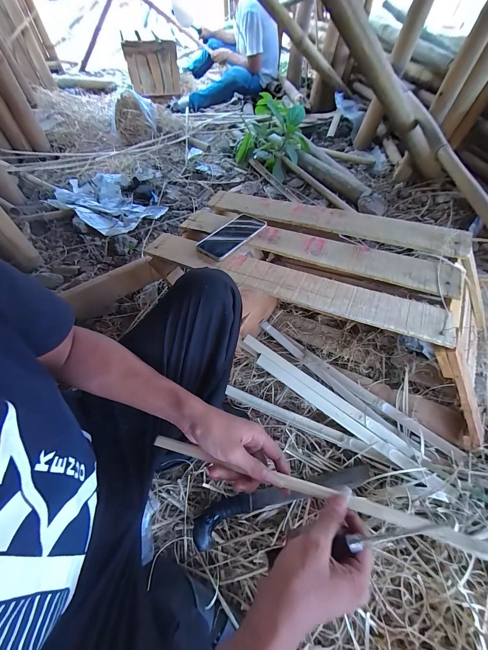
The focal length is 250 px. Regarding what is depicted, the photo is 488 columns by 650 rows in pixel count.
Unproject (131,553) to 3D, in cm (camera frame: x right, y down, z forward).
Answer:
(-15.3, 31.2, 34.4)

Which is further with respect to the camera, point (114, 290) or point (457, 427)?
point (114, 290)

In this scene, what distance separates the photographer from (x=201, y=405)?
0.325 metres

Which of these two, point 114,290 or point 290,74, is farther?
point 290,74

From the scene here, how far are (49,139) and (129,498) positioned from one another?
1764 millimetres

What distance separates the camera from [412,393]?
0.631m

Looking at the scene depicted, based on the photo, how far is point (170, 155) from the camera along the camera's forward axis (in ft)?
4.589

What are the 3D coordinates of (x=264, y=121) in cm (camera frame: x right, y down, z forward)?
(11.9, -116.5, 144.5)

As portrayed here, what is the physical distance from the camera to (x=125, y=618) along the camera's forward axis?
0.302 m

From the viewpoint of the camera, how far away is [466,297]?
527 millimetres

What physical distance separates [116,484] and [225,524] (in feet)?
0.941

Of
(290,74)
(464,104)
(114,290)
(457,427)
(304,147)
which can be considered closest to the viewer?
(457,427)

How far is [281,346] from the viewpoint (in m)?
0.720

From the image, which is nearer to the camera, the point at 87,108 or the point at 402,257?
the point at 402,257

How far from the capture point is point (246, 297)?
2.314 feet

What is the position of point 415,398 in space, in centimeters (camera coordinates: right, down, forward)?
(42.2, 18.2, 62.3)

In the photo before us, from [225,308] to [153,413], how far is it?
0.580 feet

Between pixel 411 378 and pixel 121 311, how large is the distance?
2.908 ft

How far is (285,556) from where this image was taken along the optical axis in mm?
244

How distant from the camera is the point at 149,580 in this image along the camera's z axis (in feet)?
1.343

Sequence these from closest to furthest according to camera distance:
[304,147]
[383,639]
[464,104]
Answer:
[383,639], [464,104], [304,147]

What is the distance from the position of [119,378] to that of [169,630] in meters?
0.370

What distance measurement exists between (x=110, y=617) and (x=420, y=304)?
0.605m
